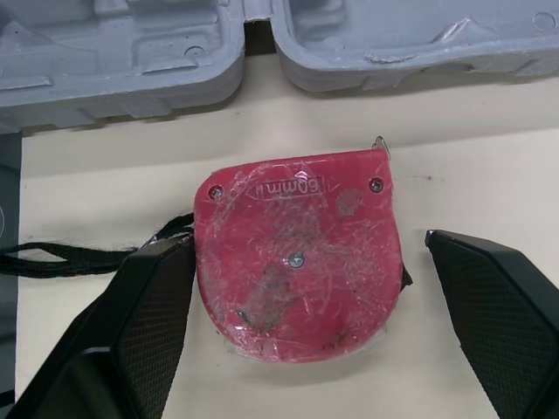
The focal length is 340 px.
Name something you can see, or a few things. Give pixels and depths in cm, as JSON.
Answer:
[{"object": "tape measure", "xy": [297, 253], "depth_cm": 8.8}, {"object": "tool case", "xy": [132, 52], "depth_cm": 11.1}, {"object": "black strap", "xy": [71, 253], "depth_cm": 10.8}]

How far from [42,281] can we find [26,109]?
0.173ft

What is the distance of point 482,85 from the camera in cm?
11.4

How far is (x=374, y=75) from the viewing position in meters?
0.10

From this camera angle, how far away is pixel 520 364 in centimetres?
6.4

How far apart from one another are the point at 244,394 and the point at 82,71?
0.379ft

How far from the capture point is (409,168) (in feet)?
0.36

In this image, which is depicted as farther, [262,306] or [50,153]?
[50,153]

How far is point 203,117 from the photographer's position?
115mm

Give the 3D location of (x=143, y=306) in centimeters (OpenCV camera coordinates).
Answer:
(-2.7, 1.8, 6.5)

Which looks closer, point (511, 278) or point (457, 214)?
point (511, 278)

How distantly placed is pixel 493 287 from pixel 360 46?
0.267 feet

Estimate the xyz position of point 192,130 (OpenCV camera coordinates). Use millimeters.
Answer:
(-30, -27, 114)

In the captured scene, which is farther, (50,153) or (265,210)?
(50,153)

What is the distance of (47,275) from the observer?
107 mm

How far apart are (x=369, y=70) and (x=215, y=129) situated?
0.170ft

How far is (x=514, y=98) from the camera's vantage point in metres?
0.11

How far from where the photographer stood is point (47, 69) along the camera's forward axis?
0.11 metres
